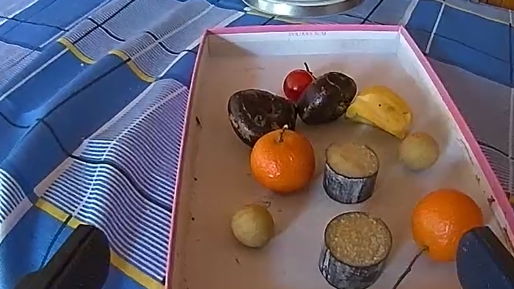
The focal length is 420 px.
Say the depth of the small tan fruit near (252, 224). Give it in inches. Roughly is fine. About 8 in
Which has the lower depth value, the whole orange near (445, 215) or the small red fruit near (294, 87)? The whole orange
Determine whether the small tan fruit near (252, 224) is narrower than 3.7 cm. Yes
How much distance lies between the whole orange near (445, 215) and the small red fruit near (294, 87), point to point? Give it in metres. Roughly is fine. About 0.16 m
